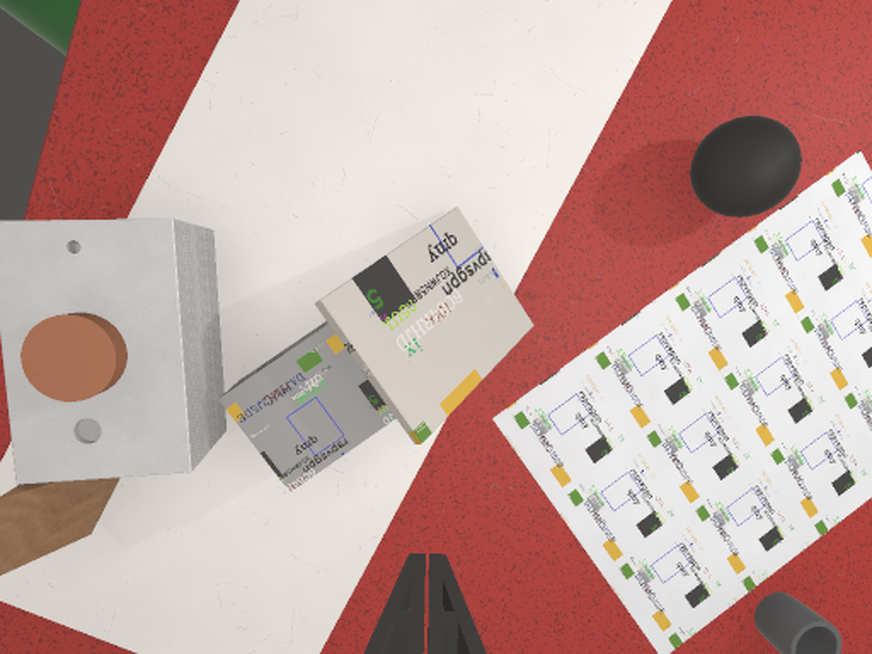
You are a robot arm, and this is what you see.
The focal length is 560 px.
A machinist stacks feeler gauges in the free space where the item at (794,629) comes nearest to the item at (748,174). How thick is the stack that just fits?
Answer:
Approximately 25.9 cm.
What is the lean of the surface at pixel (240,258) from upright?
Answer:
Approximately 90°.
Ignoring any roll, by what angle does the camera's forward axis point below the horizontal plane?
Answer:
Approximately 80°.
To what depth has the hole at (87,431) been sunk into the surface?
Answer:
Approximately 0.4 cm.
